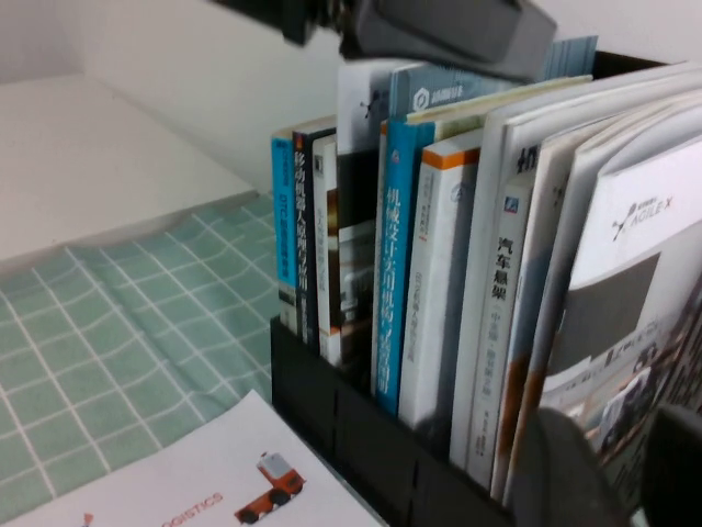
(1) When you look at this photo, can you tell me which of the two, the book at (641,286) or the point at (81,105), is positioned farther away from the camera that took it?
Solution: point at (81,105)
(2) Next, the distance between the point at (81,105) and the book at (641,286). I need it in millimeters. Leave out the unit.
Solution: 1013
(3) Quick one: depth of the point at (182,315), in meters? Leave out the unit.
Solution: 0.664
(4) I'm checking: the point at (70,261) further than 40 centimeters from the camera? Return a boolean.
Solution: True
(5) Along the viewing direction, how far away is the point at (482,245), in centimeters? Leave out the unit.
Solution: 34.8
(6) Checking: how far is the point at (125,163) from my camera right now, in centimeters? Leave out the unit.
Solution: 95.1
